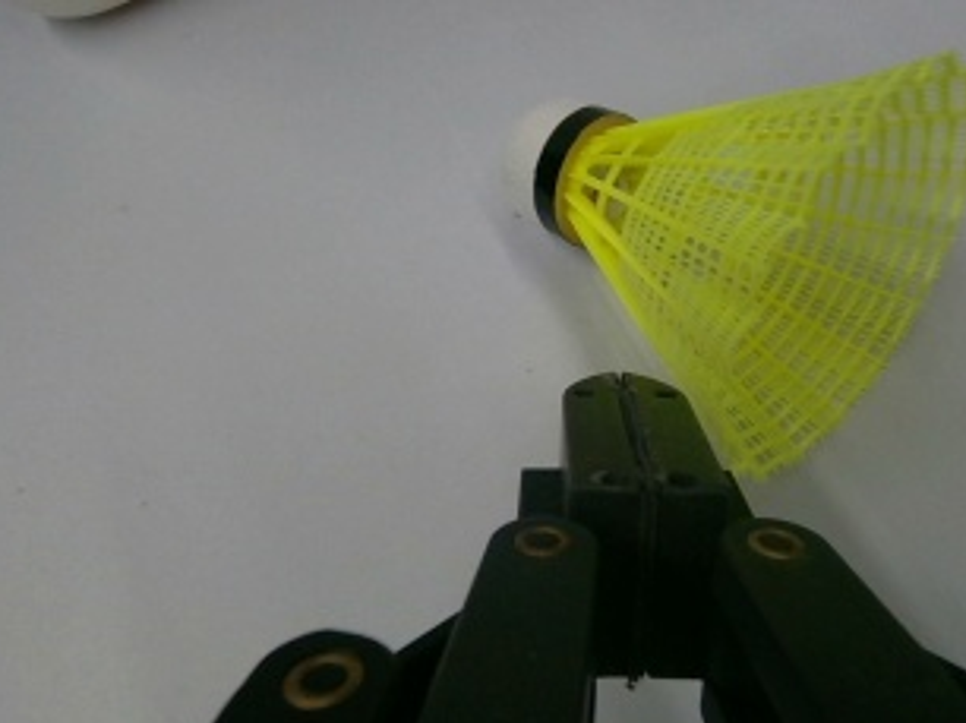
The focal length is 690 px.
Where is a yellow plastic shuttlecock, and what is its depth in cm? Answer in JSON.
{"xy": [759, 213], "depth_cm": 8.6}
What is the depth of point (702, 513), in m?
0.07
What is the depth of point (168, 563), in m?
0.14
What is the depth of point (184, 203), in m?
0.17
